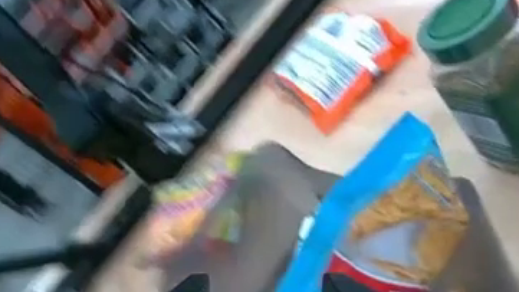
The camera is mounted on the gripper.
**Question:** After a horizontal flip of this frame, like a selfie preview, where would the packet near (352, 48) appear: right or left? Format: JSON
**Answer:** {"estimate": "left"}

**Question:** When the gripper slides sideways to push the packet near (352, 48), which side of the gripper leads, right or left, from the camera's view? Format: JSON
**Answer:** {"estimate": "right"}

